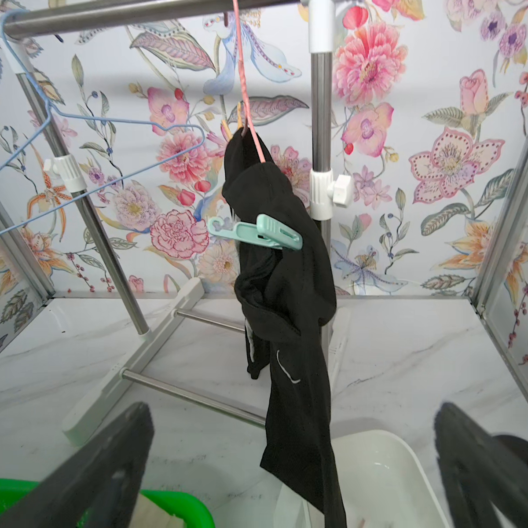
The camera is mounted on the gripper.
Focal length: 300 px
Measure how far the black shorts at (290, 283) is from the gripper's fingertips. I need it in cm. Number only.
12.5

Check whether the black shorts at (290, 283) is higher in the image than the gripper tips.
yes

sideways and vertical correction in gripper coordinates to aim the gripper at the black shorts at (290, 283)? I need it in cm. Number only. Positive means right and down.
[-0.2, 2.7]

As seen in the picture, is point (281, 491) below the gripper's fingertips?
yes

